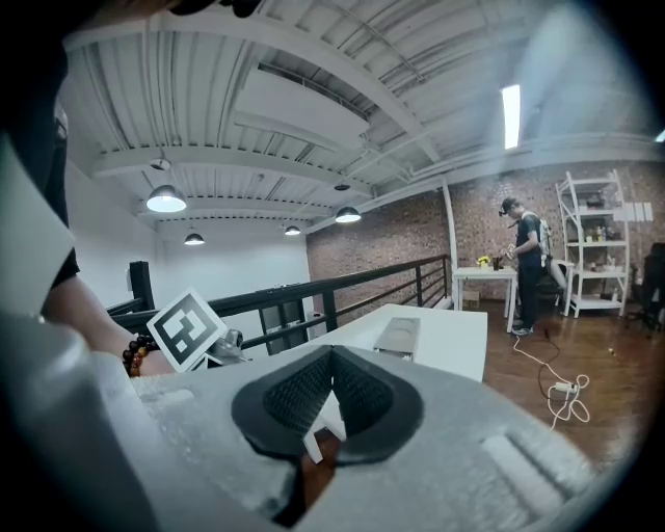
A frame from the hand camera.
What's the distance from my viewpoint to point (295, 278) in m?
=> Its depth is about 5.59 m.
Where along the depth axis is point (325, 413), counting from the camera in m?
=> About 0.29 m from the camera.
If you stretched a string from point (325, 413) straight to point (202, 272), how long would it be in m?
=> Somewhere around 5.19 m.
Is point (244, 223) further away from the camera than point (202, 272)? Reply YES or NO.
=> YES.
